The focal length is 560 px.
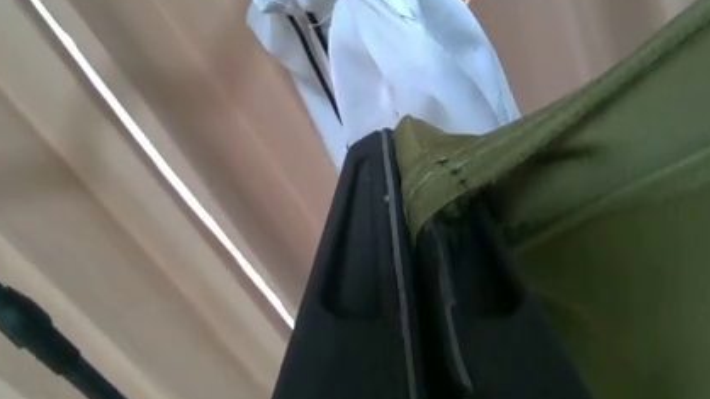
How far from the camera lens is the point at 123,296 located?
871 mm

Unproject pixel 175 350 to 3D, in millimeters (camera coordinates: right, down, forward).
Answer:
(-301, 254, 945)

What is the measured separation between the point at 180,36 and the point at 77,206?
29.2 cm

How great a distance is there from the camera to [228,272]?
853mm

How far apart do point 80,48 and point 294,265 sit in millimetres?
438

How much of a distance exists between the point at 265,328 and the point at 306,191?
25.0cm

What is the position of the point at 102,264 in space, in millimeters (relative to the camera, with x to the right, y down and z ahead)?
(-378, 97, 838)

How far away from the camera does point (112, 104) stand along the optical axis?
27.07 inches

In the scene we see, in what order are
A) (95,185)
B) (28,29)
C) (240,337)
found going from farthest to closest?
(240,337)
(95,185)
(28,29)

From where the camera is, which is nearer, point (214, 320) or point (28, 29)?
point (28, 29)

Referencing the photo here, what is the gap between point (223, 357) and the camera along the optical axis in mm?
990

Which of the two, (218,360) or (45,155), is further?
(218,360)

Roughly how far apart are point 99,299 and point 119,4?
44.8 cm

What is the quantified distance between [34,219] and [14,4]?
0.986 ft

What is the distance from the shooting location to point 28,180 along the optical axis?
0.750 m

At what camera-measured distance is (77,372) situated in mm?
533

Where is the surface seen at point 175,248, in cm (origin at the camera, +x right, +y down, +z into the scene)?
(-27.0, 7.4, 84.3)

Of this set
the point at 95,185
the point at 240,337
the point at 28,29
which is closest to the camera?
the point at 28,29

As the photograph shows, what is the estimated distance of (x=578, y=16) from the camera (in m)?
0.823

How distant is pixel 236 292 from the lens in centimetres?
88.3

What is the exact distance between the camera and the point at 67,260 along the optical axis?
81.0 cm

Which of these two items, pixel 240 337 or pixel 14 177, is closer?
pixel 14 177

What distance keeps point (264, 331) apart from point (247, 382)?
5.92 inches
